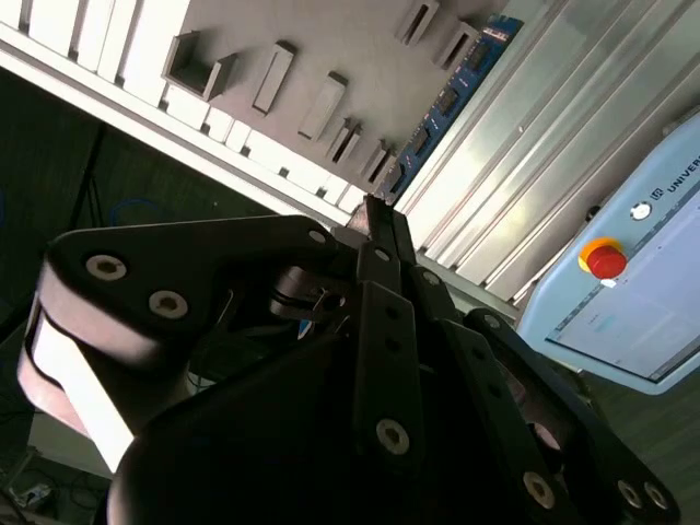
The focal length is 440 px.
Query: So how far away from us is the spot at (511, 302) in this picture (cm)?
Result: 47 centimeters.
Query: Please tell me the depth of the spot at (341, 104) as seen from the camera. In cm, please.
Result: 36 centimeters.
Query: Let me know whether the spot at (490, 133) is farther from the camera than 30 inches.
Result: No.
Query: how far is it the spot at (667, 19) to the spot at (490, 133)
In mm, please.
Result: 148 millimeters.
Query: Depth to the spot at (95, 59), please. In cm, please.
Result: 36 centimeters.
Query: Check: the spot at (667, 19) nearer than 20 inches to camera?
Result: Yes.
